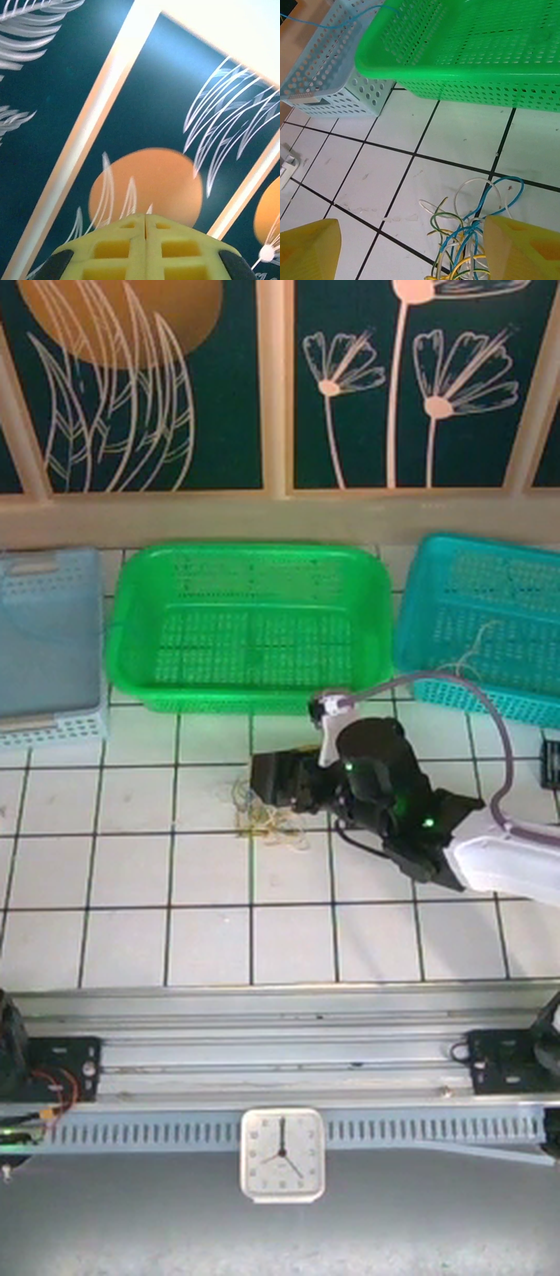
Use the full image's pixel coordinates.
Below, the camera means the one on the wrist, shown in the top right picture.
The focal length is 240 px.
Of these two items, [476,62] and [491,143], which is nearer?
[491,143]

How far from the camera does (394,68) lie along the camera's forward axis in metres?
0.23

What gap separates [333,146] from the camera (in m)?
0.39

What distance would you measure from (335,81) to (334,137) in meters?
0.15

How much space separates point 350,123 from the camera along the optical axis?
1.316 feet

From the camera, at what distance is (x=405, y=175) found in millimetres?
290

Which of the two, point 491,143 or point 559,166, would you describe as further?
point 491,143

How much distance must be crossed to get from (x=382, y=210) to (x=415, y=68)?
0.17 m

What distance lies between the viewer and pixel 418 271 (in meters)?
0.23

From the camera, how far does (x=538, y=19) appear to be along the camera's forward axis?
29.9 centimetres

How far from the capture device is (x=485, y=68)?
17.5 centimetres

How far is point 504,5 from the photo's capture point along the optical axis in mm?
344

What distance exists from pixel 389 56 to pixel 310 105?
17.3 centimetres

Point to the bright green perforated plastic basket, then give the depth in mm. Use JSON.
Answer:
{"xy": [525, 49], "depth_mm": 287}

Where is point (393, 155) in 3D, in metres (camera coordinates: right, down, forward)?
(-0.036, 0.021, 0.315)

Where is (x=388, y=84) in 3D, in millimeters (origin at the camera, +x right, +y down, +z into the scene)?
(-51, -88, 377)

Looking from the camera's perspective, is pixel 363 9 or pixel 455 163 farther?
pixel 363 9

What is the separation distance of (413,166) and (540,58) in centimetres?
18.9
